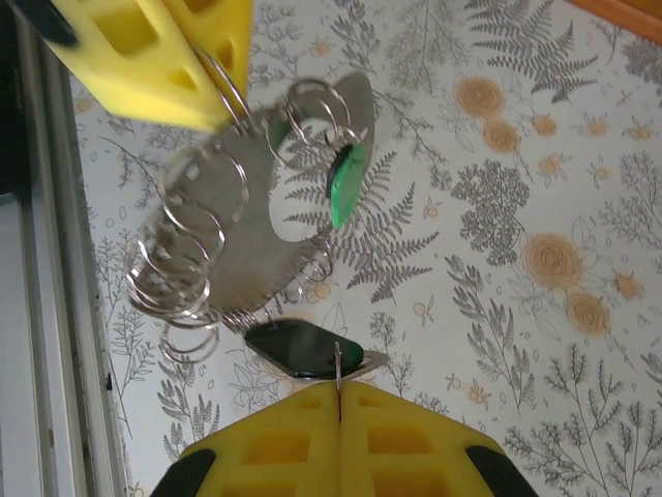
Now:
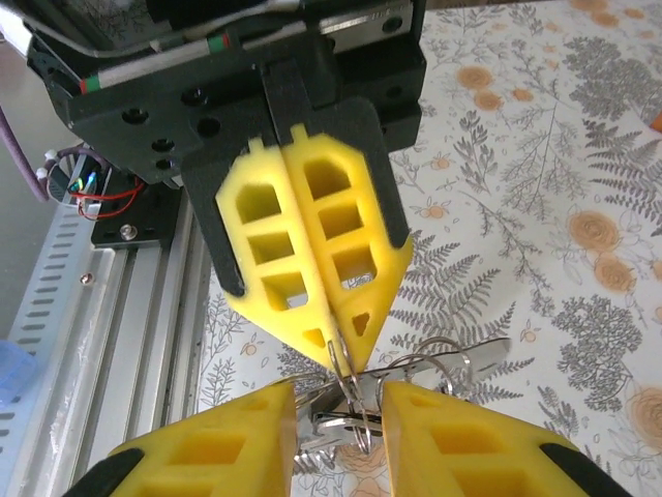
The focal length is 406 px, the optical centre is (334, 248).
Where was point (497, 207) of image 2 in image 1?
[385, 88]
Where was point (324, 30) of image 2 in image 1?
out of view
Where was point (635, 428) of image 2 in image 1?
[529, 273]
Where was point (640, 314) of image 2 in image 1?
[527, 170]
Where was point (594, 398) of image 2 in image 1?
[494, 255]
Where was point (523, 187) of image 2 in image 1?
[408, 62]
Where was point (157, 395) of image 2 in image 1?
[62, 359]
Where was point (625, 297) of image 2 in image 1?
[512, 157]
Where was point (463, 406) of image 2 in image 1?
on the gripper
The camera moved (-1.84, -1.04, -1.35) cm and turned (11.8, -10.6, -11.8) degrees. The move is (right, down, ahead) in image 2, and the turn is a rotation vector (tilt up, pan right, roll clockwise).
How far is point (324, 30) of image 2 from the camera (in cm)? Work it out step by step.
Match in image 1: out of view, so can't triangulate
Depth by eye ≈ 11.0 cm
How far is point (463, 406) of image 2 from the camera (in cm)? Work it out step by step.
Match in image 1: it moves with the camera, so can't triangulate
Depth by eye ≈ 7.6 cm
